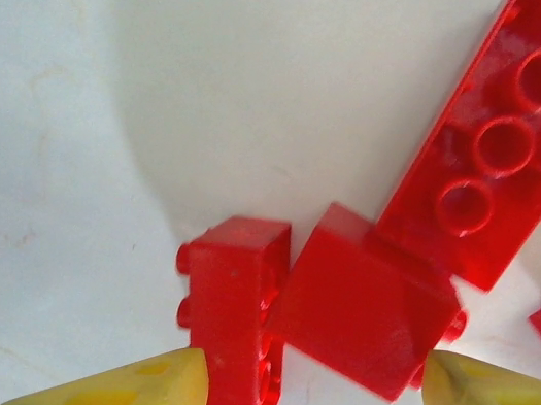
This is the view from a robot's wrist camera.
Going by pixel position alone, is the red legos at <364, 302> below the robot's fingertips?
No.
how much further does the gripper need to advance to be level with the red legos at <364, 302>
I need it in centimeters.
That'd be 1.0 centimeters.
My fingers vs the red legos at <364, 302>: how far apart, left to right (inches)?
Roughly 0.5 inches to the right.
